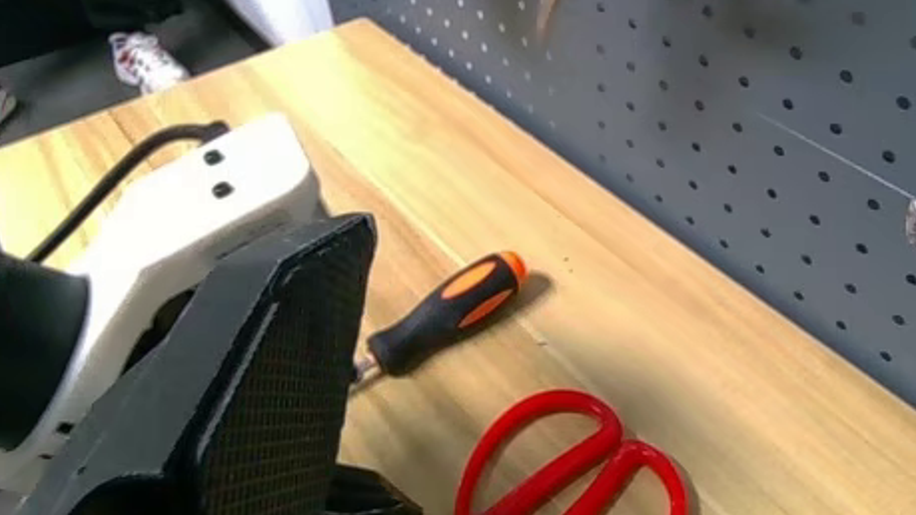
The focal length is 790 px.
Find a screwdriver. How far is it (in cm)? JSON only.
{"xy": [475, 292], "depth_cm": 38.7}
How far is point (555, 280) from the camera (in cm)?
41.3
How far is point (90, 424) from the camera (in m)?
0.062
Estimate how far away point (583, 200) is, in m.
0.462
